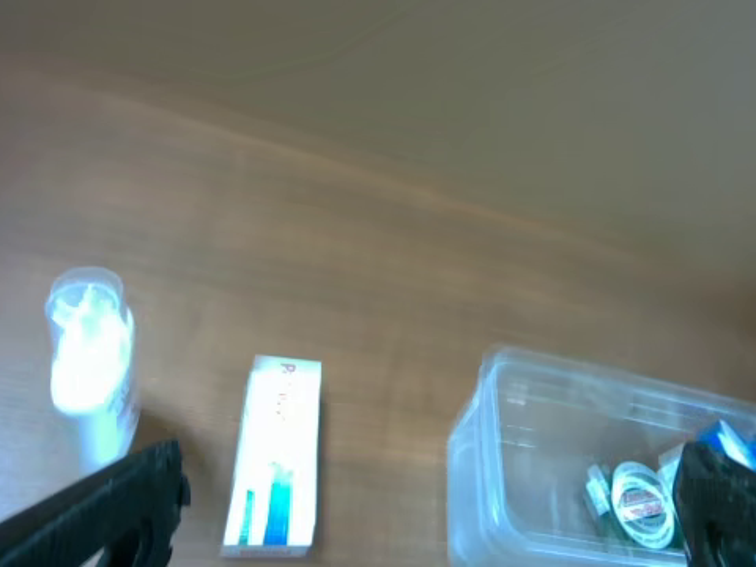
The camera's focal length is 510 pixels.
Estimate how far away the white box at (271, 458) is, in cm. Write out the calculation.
Actual size ≈ 5.1 cm
Endpoints: (236, 453), (317, 465)
Size in the image = √((317 - 236)² + (465 - 453)²) = 82 px
Distance = focal length · actual size / size in the image = 510 · 5.1 / 82 = 31.7 cm
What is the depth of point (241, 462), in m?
0.32
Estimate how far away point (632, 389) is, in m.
0.38
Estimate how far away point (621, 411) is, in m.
0.40
